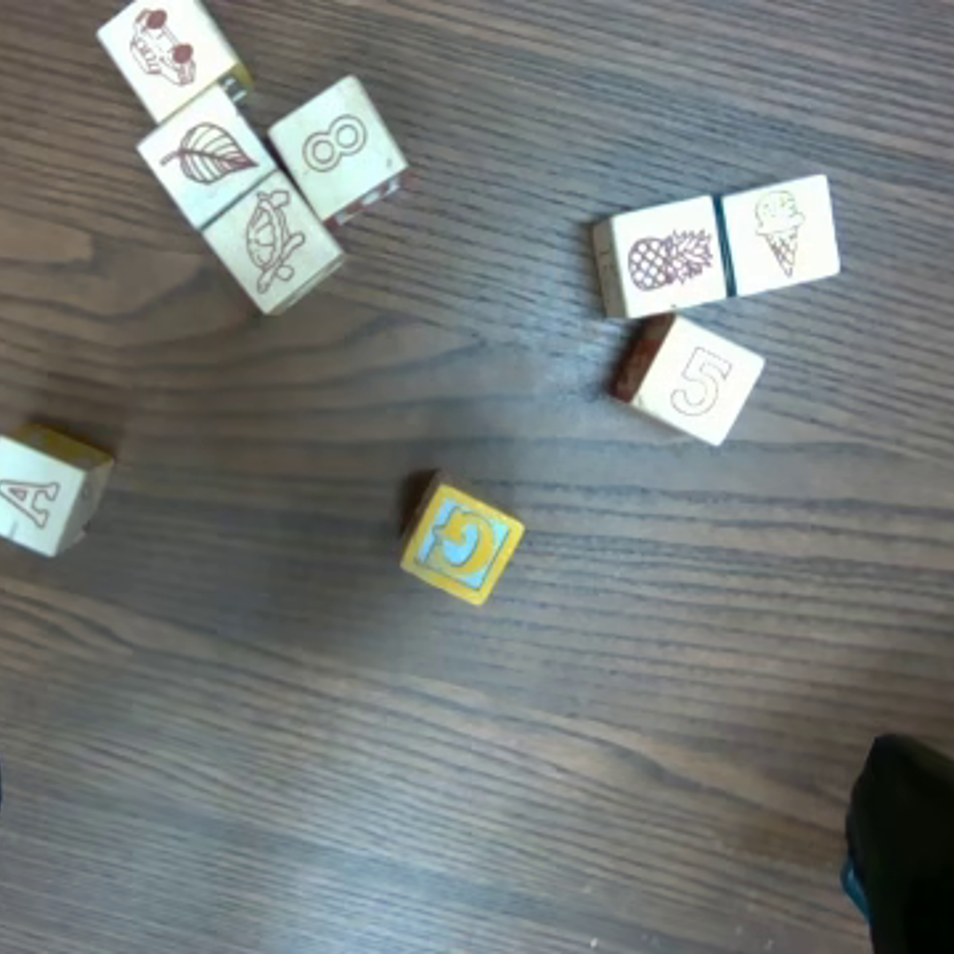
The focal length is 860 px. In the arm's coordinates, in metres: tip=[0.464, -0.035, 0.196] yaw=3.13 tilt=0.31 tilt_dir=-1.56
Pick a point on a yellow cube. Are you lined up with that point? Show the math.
Yellow cube: at (467, 533)
Spot straight below the gripper: (392, 491)
Gap right in the picture: about 0.023 m
Gap up in the picture: about -0.008 m
Picture right, in the arm's axes = (cos(yaw), sin(yaw)) = (cos(3.13), sin(3.13)) = (-1.000, 0.012)
Picture up, in the arm's axes = (-sin(yaw), cos(yaw)) = (-0.012, -1.000)
Move = gap right * picture right + gap up * picture up = 0.023 * (-1.000, 0.012) + (-0.008) * (-0.012, -1.000) = (-0.023, 0.008) m
Target = tip + move = (0.464, -0.035) + (-0.023, 0.008) = (0.441, -0.027) m
Distance to move = sqrt((-0.023)^2 + 0.008^2) = 0.024 m
Lined up (within 0.02 m)? 0.024 >= 0.02, so no
